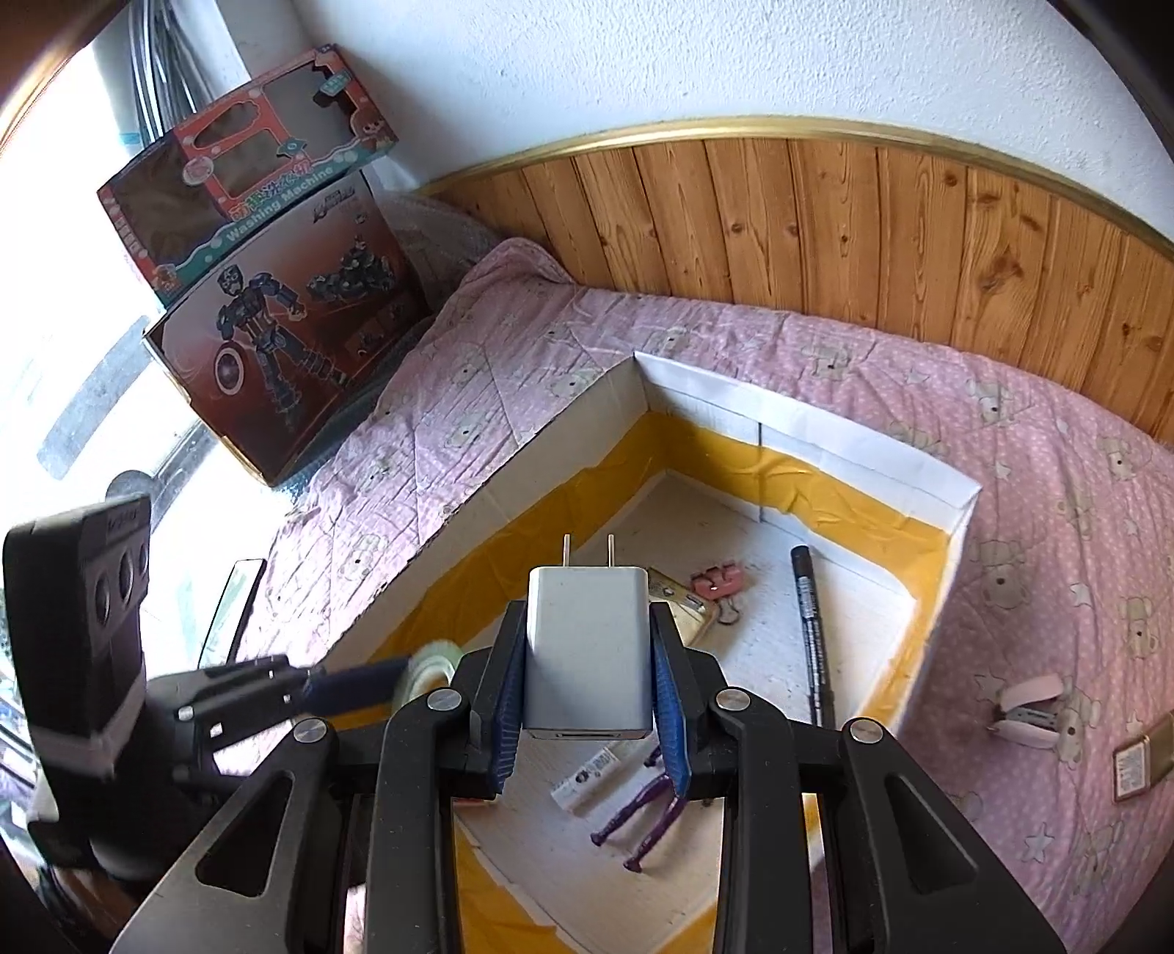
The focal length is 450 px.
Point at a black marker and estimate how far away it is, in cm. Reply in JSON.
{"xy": [821, 697], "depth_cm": 21.4}
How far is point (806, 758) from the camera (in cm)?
6.4
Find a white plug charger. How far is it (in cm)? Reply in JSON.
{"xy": [588, 641], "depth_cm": 10.2}
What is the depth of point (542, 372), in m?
0.52
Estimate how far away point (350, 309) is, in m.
0.63
